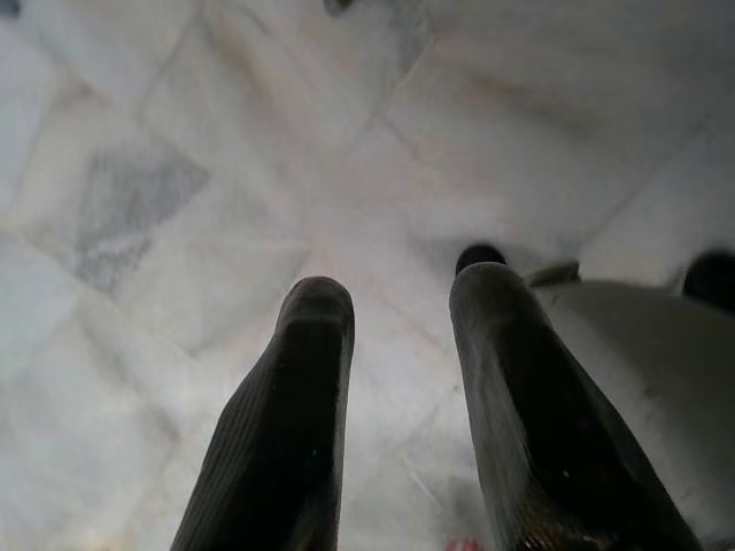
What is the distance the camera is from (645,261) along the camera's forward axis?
1.947ft

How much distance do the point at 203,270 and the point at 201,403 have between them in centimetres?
19.8

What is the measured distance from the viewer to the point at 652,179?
0.58 metres

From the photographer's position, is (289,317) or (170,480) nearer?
(289,317)

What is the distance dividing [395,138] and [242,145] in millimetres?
206

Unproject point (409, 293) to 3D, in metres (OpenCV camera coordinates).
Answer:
(0.052, 0.027, 0.631)

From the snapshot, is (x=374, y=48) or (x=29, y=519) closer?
(x=374, y=48)

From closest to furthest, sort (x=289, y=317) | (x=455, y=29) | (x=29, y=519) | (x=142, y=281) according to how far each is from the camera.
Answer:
(x=289, y=317)
(x=455, y=29)
(x=142, y=281)
(x=29, y=519)

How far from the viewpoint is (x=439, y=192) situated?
0.61 m

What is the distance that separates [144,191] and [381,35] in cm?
38.8

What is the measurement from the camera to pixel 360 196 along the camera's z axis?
622mm

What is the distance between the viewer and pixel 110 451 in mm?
718

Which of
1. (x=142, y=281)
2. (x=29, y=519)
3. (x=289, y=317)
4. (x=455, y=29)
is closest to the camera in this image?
(x=289, y=317)

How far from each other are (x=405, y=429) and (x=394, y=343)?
0.12 metres

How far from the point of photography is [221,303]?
2.173ft

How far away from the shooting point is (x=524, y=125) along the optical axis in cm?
59.0

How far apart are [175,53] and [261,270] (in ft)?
1.04

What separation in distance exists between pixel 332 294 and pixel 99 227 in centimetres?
69.6

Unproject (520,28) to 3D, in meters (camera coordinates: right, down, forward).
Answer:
(0.186, -0.303, 0.578)

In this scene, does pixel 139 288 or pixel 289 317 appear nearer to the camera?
pixel 289 317

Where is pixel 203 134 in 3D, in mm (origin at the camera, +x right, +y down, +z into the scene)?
(-227, -189, 639)

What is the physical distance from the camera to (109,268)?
67.8 centimetres

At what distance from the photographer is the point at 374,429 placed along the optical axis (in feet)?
2.16
